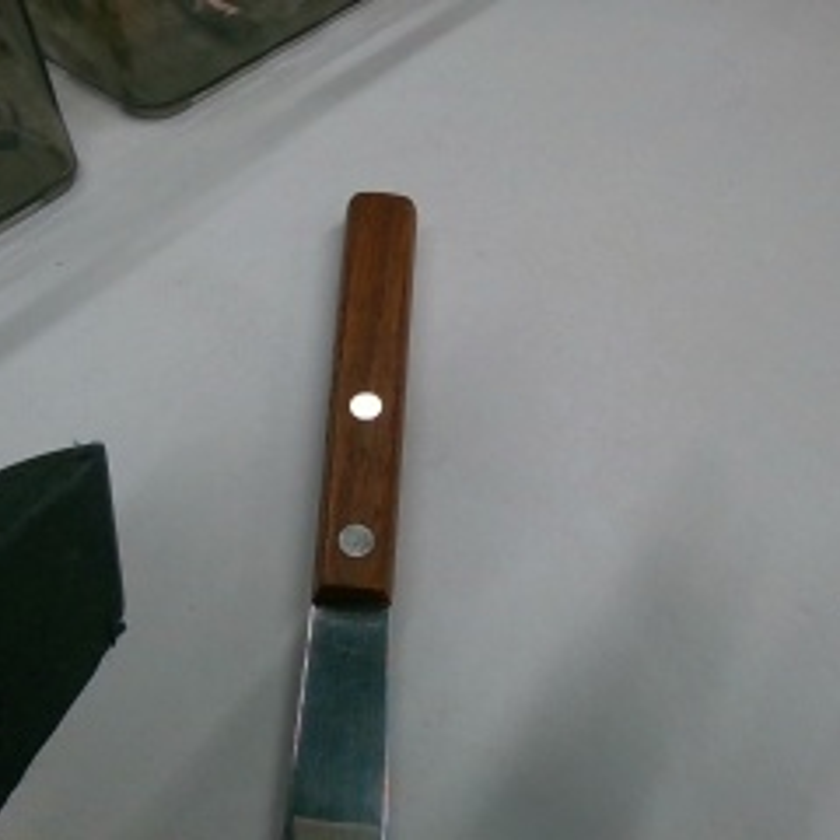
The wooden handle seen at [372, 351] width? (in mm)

It's about 14 mm across.

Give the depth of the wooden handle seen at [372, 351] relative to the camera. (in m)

0.15 m or so.

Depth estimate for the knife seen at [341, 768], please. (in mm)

Roughly 113 mm from the viewpoint.

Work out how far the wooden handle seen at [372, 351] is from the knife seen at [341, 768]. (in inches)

They're about 3 in apart.

